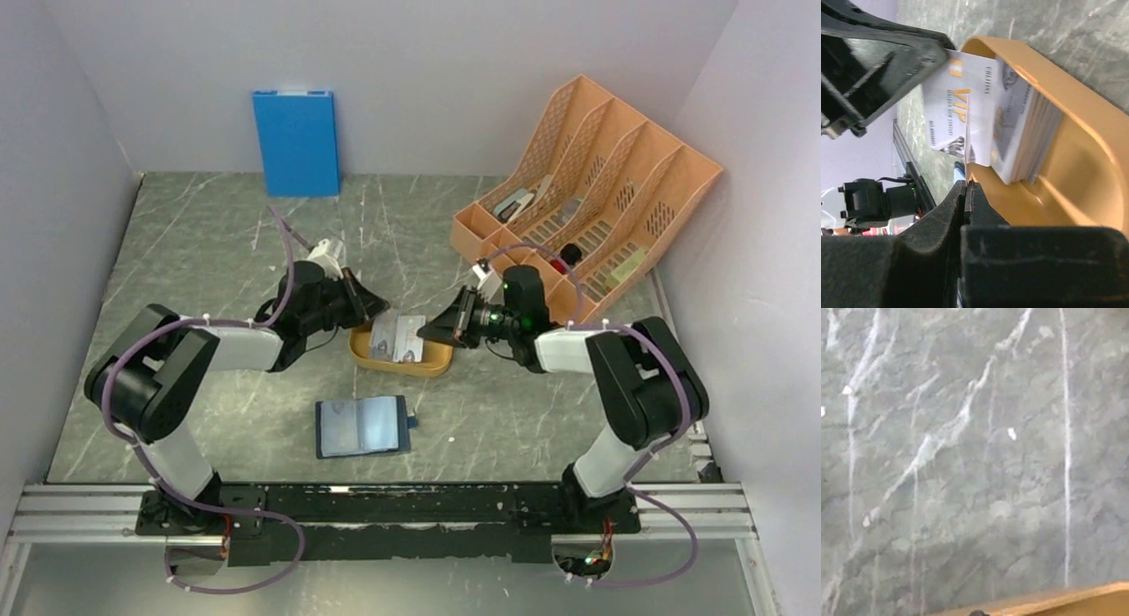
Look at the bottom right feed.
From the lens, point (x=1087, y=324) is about 32 cm away.
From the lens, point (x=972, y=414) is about 26 cm away.
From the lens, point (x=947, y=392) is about 26 cm away.
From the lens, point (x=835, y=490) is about 22 cm away.
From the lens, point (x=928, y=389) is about 25 cm away.
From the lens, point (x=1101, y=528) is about 30 cm away.
